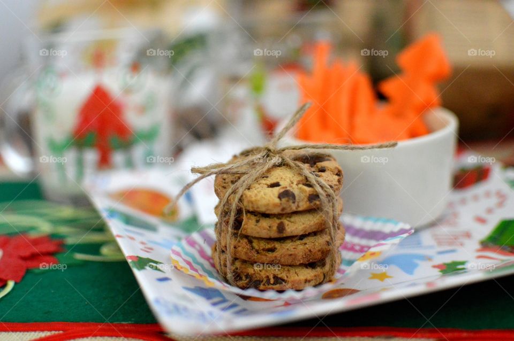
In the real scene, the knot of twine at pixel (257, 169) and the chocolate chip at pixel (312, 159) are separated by 3.9 cm, point to point.
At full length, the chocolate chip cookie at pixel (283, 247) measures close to 5.2 cm.
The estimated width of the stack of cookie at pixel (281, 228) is 6.5 cm.
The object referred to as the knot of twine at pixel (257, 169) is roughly 11.1 cm long.
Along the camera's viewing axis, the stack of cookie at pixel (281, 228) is 31.2 cm out.
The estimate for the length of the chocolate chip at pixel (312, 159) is 1.8 cm.
